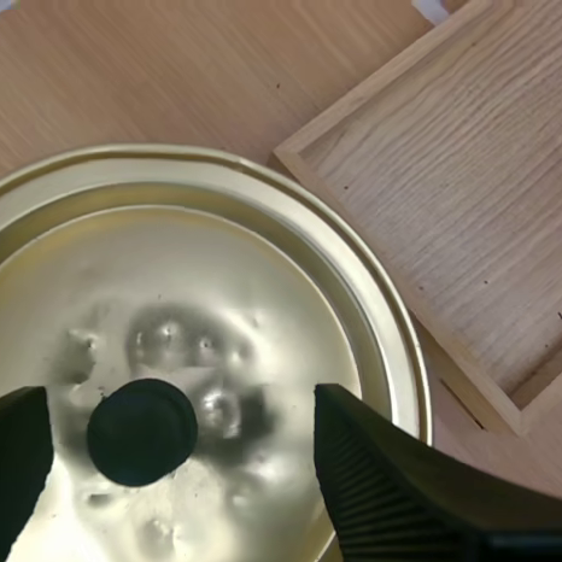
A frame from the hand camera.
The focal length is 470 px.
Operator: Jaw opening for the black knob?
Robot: 0.030 m.
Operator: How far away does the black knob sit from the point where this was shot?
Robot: 0.113 m.
